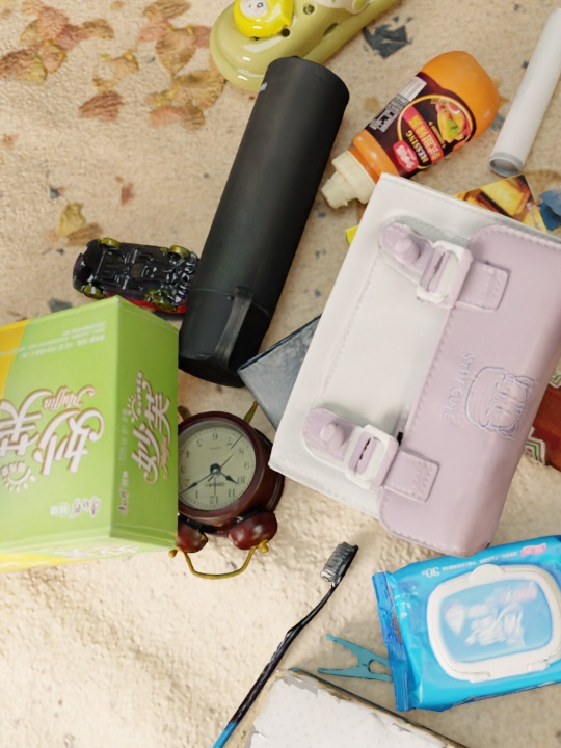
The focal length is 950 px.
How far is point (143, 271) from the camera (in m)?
0.71
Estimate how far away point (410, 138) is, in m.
0.69
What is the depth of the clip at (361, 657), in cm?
62.9
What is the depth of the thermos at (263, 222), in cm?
69.6
